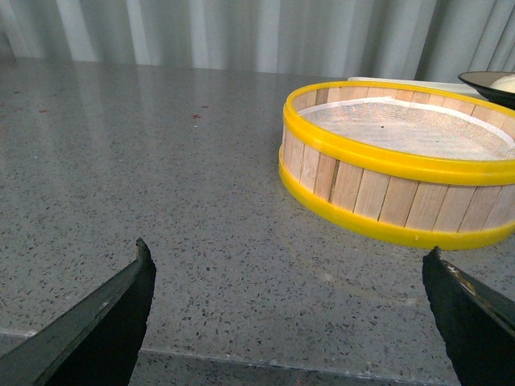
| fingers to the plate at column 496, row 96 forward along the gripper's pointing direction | 26.3 centimetres |
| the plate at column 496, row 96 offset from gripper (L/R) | Right: 24.1 centimetres |
